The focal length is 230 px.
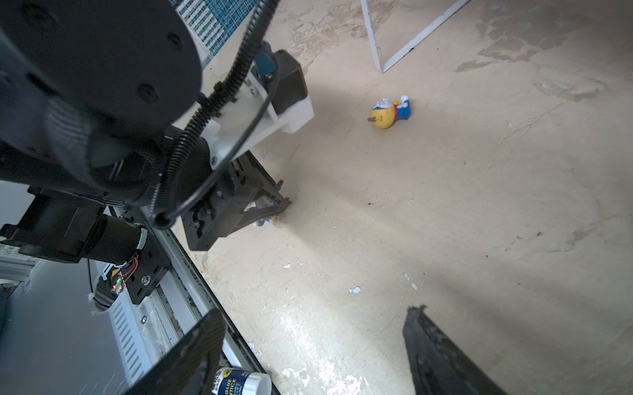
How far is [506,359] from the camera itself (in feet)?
0.53

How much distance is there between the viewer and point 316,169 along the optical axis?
0.30 meters

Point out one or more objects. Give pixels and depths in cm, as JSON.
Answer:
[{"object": "yellow-hatted figurine", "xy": [390, 112], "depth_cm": 25.4}, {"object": "beige table", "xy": [451, 221], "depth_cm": 20.8}]

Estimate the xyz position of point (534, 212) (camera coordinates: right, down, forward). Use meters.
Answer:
(0.173, 0.011, 0.186)

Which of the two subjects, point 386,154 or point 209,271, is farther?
point 209,271

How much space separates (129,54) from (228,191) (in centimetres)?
9.7

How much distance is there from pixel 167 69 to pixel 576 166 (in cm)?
28.3

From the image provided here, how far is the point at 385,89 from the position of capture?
0.30 m

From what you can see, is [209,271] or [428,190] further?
[209,271]

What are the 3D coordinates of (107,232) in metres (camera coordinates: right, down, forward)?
(-0.301, 0.047, 0.331)

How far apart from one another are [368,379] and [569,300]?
0.15 m

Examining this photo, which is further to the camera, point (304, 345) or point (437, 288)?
point (304, 345)

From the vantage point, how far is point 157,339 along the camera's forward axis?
0.29 metres

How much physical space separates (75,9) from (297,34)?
453mm

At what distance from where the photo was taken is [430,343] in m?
0.08

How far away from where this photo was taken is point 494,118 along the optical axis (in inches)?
8.93

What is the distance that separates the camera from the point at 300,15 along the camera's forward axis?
1.555ft

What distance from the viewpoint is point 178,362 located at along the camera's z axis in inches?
2.64
